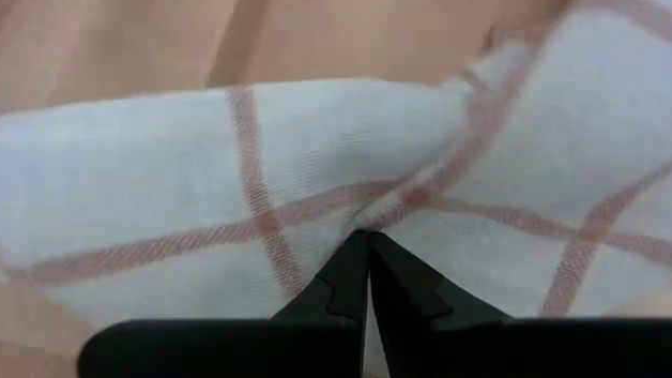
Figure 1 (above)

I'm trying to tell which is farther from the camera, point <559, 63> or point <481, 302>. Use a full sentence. Between point <559, 63> and point <481, 302>, the one lying at greater depth is point <559, 63>.
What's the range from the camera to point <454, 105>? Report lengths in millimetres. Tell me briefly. Point <454, 105> lies at roughly 113 mm from the camera.
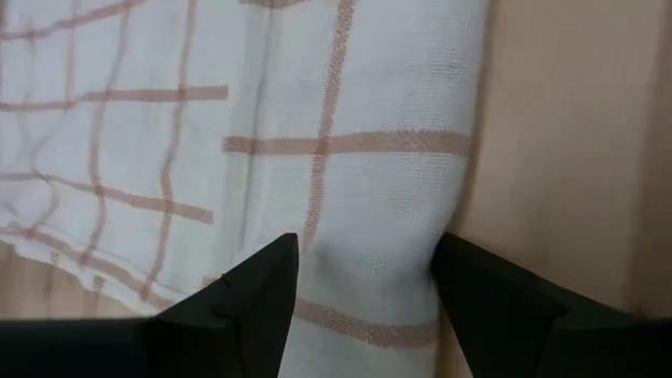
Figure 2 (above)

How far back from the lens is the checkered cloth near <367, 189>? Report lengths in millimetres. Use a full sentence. From the lens, the checkered cloth near <367, 189> is about 106 mm away.
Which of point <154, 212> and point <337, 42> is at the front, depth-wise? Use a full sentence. Looking at point <154, 212> and point <337, 42>, the camera sits closer to point <337, 42>.
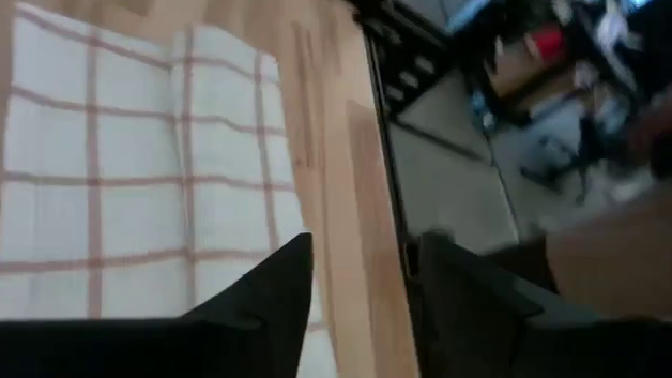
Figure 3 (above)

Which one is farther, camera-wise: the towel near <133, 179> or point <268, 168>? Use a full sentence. Looking at the towel near <133, 179> and point <268, 168>, the one further back is point <268, 168>.
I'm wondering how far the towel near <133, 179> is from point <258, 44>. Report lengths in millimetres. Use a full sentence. The estimated distance from the towel near <133, 179> to point <258, 44> is 224 mm.
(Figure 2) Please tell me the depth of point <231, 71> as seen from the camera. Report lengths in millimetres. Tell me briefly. The depth of point <231, 71> is 147 mm.
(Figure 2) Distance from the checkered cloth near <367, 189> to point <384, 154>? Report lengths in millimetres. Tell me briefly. Straight-line distance, point <384, 154> to the checkered cloth near <367, 189>: 12 mm.
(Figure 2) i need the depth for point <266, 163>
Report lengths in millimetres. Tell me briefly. The camera sees point <266, 163> at a depth of 136 mm.
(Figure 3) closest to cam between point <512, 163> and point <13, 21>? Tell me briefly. Depth-wise, of point <512, 163> and point <13, 21>, the nearer is point <13, 21>.
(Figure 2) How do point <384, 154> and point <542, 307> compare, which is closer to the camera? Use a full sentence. Checking point <384, 154> against point <542, 307>, the one with less depth is point <542, 307>.
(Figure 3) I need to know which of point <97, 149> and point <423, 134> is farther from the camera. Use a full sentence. Between point <97, 149> and point <423, 134>, the one lying at greater depth is point <423, 134>.
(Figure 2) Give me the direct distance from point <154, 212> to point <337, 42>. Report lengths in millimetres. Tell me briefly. Going straight from point <154, 212> to point <337, 42> covers 124 mm.
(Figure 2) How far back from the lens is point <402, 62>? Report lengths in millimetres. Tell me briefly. The image puts point <402, 62> at a depth of 103 mm.
